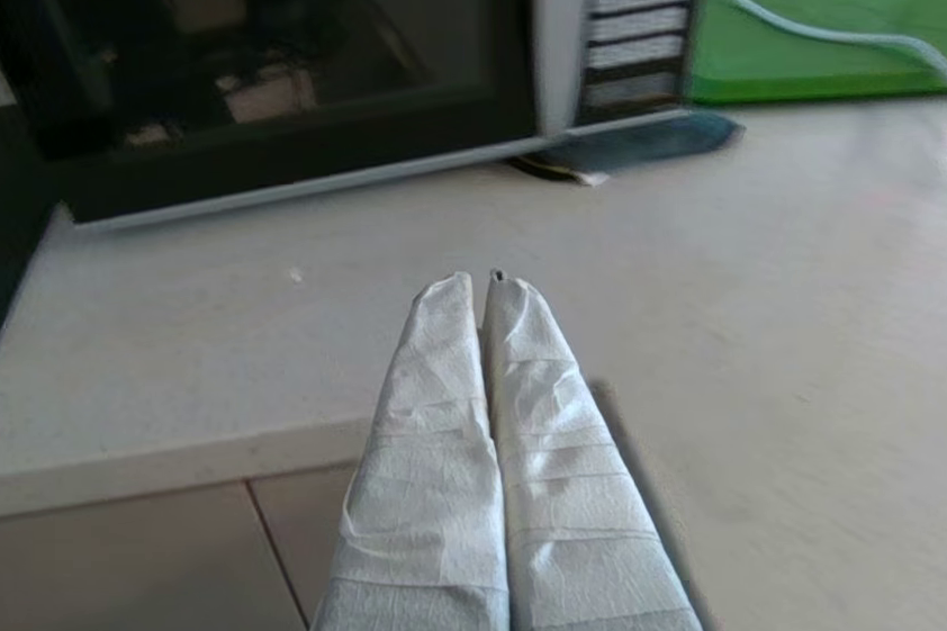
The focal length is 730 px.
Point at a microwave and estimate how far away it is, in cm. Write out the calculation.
Pixel: (244, 69)
Edges: (6, 78), (685, 78)
Size in pixels = 685 − 6 = 679 px
Actual size ≈ 48.2 cm
Depth = focal length × actual size / size in pixels = 730 × 48.2 / 679 = 51.8 cm
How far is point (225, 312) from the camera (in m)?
0.500
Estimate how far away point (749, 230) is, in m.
0.512
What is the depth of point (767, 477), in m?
0.369
